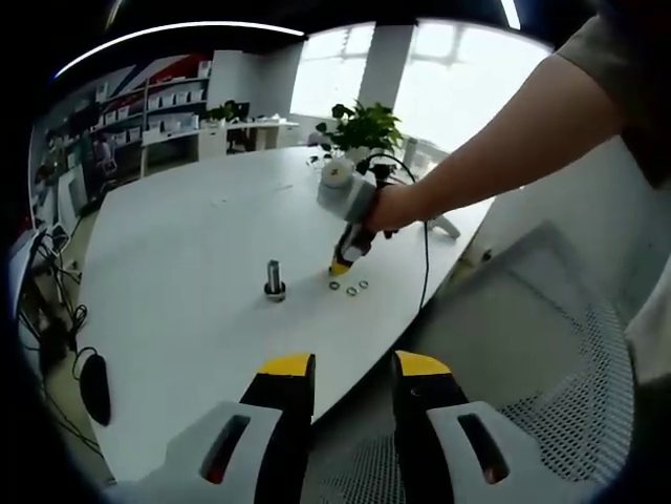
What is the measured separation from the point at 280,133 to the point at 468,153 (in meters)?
3.600

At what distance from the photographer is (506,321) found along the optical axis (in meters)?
0.231

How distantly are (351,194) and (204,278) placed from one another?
0.971ft

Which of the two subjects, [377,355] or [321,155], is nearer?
[377,355]

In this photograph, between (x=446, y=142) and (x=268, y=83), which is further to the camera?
(x=268, y=83)

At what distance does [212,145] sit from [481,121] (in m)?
3.402

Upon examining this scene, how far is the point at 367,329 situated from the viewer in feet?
1.082

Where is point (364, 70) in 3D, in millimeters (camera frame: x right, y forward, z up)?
(190, 2370, 2664)

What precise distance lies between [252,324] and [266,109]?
5.631 metres

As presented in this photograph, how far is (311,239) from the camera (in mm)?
493

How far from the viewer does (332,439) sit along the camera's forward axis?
19.1 centimetres

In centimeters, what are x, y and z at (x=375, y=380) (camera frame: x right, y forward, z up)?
(3.5, 27.5, -17.3)

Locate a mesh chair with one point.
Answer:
(545, 378)

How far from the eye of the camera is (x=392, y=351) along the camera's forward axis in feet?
1.085

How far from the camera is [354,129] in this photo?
0.936 m

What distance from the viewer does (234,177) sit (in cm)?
73.6

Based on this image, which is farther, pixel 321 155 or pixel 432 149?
pixel 432 149

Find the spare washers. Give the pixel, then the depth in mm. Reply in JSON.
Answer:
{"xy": [350, 290], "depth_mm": 392}

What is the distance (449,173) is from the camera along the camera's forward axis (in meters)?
0.217
